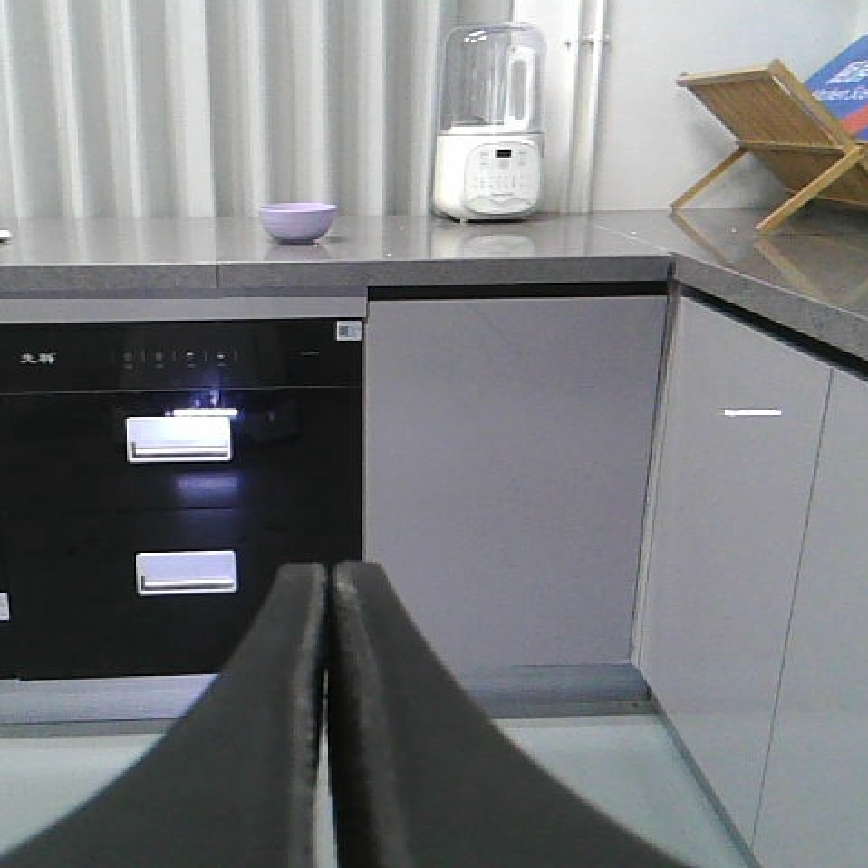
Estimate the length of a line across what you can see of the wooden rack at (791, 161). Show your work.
Physical span ~ 21.7 cm
Edge pixels: (791, 73), (791, 214)
Span in pixels = 214 - 73 = 141 px
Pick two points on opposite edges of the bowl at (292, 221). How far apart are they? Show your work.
Physical span ~ 11.6 cm
Edge pixels: (261, 221), (332, 221)
Span in pixels = 332 - 261 = 71 px
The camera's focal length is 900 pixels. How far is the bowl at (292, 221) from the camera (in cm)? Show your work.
Depth = focal length * physical span / span in pixels = 900 * 11.6 / 71 = 147.0 cm
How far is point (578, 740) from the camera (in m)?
1.53
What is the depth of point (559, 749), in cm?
151.5
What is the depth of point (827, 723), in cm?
97.2
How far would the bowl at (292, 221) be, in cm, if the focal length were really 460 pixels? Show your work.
Depth = focal length * physical span / span in pixels = 460 * 11.6 / 71 = 75.2 cm
